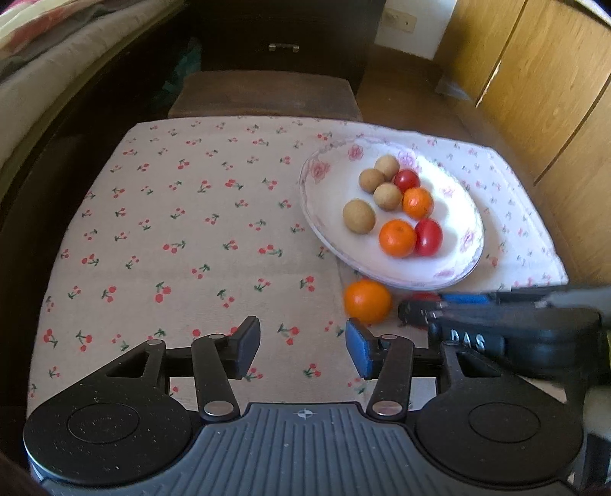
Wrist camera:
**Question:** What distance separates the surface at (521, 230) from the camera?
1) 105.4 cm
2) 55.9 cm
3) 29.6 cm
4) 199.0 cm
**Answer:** 3

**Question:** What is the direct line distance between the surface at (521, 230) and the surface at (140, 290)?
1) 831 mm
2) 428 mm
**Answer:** 2

